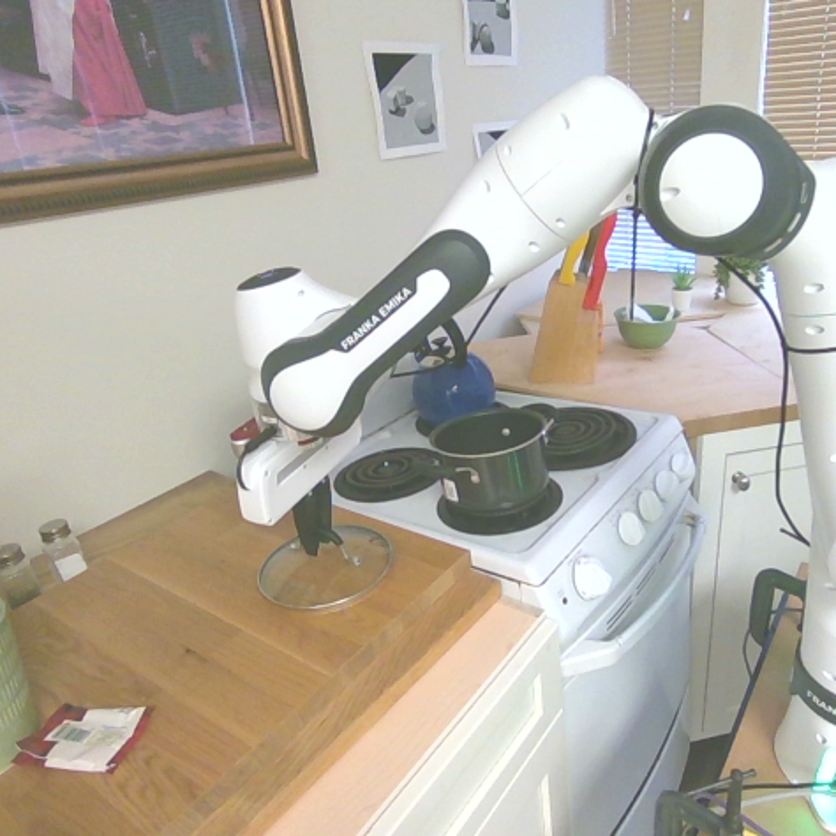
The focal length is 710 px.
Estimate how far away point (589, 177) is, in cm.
57.1
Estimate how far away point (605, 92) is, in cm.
55.5
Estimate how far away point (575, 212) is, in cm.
59.2
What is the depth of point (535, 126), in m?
0.58
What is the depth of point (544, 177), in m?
0.58
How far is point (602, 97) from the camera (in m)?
0.55
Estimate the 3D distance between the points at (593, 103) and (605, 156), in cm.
4.1
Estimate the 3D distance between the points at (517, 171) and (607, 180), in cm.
7.3
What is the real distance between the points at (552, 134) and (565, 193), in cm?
4.6
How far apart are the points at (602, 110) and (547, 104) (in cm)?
5.4
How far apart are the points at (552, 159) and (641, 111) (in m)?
0.08
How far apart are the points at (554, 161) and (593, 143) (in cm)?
3.3
